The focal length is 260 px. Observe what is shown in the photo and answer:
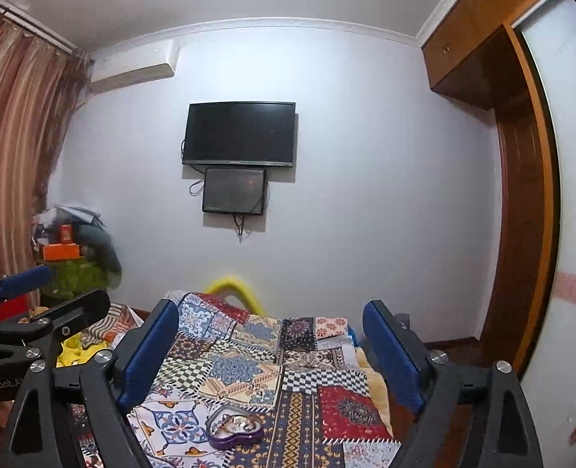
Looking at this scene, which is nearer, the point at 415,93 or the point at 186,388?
the point at 186,388

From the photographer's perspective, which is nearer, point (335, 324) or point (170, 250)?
point (335, 324)

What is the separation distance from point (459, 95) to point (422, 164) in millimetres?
751

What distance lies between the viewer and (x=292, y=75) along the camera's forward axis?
159.9 cm

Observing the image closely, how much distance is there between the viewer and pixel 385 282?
167.7 cm

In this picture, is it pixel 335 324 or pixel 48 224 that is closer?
pixel 335 324

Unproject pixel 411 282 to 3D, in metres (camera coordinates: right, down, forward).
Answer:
(0.890, 0.344, 1.676)

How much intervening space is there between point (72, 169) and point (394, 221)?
2680 mm

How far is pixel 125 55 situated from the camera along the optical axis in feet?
4.784

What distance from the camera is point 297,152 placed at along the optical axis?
163.4 centimetres

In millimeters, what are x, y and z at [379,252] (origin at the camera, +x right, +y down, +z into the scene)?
(619, 125, 1664)

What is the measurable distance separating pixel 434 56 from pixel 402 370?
87.89 inches

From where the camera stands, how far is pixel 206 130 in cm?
155.4

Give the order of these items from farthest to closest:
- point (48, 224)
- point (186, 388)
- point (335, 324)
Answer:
1. point (48, 224)
2. point (335, 324)
3. point (186, 388)

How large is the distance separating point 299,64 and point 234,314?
1.713m

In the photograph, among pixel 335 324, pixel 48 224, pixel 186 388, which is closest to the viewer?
pixel 186 388

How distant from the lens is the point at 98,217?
60.31 inches

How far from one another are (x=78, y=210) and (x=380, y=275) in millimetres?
2221

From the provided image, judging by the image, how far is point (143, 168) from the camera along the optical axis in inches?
64.87

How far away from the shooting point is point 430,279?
1.674 metres

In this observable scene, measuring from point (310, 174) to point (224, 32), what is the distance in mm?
1416

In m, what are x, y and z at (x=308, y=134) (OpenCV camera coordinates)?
(0.144, -0.658, 1.625)

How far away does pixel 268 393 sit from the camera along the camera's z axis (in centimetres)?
49.3
